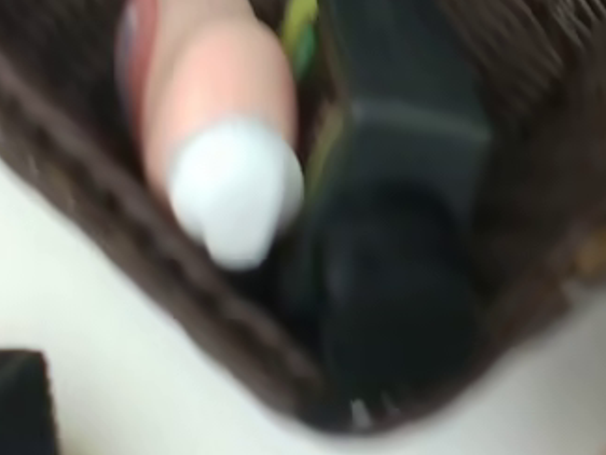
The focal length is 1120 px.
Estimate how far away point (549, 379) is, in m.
0.344
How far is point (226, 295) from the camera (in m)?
0.229
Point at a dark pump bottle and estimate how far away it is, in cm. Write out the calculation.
Pixel: (373, 269)
Edge pixels: (306, 173), (480, 177)
Span in pixels = sqrt((480 - 306)**2 + (177 - 173)**2) = 174 px
True span ~ 3.7 cm
Distance from the camera = focal length * true span / span in pixels = 1120 * 3.7 / 174 = 23.8 cm
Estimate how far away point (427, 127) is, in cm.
23.4
